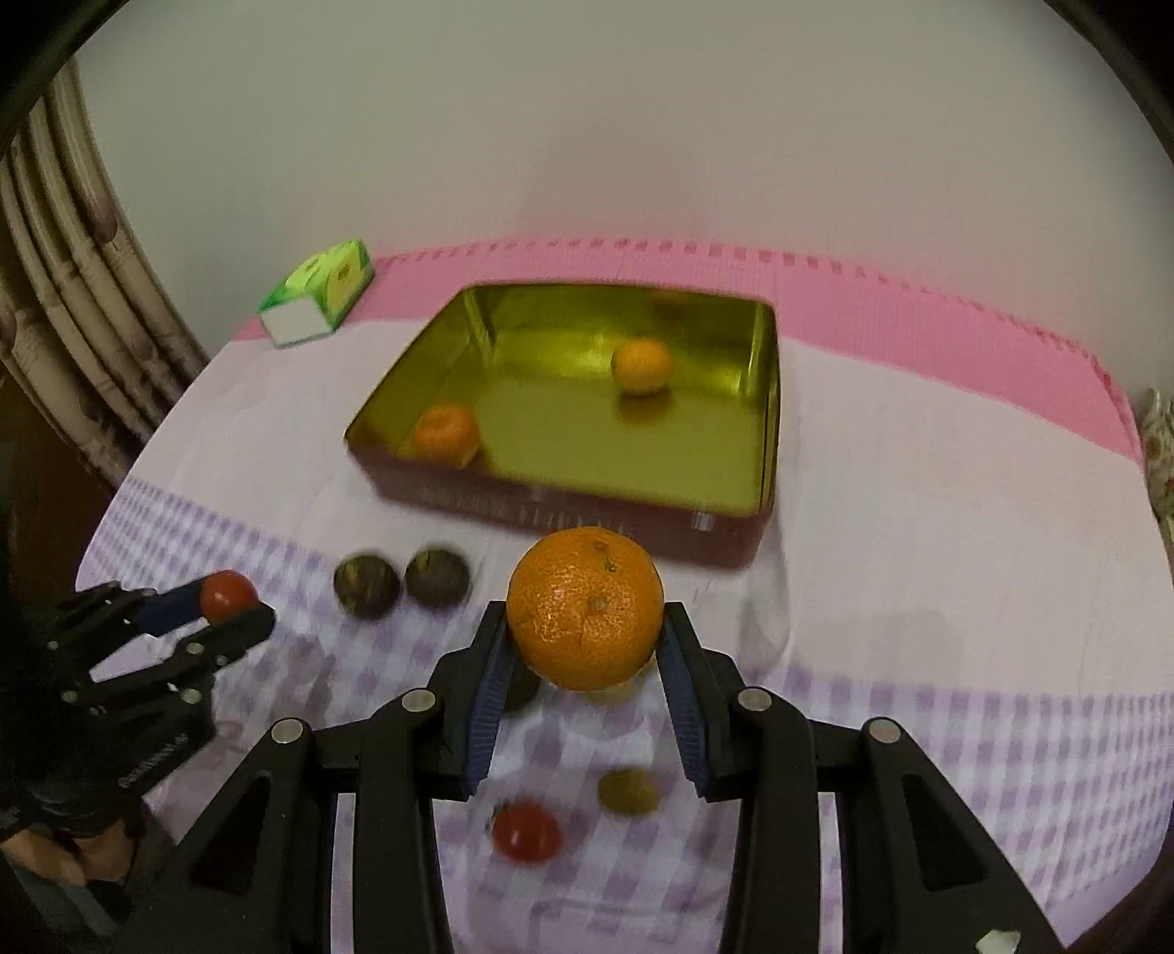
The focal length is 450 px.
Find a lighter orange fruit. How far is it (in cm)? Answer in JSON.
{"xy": [585, 597], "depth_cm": 10.1}
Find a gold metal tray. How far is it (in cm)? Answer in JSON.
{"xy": [674, 468], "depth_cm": 25.3}
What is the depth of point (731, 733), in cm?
7.1
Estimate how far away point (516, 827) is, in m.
0.139
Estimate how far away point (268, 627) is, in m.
0.154
